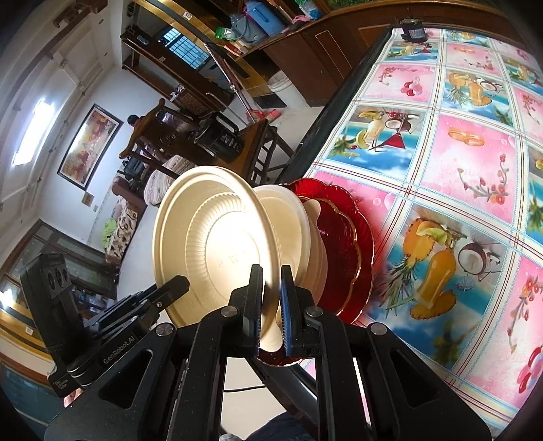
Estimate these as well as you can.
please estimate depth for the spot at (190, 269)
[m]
about 0.195 meters
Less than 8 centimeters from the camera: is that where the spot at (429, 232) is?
no
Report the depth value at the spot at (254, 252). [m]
about 0.162 meters
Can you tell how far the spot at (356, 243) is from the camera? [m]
about 0.181 meters
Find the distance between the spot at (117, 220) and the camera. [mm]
about 3651 millimeters
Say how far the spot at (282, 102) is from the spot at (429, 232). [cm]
about 205.4 centimeters
